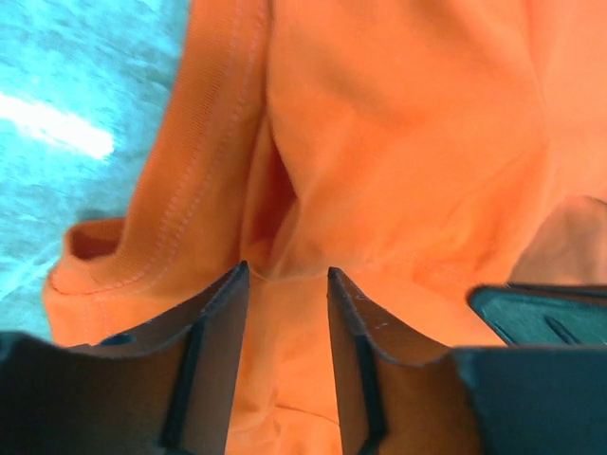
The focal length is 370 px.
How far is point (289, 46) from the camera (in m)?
0.134
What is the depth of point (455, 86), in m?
0.162
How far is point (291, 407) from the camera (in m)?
0.243
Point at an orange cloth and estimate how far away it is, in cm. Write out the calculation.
Location: (395, 142)
Opposite edges: (72, 227), (537, 227)
Span in pixels = 537 - 72 = 465 px
Actual span ≈ 22.4 cm
Depth = focal length × actual span / span in pixels = 370 × 22.4 / 465 = 17.8 cm
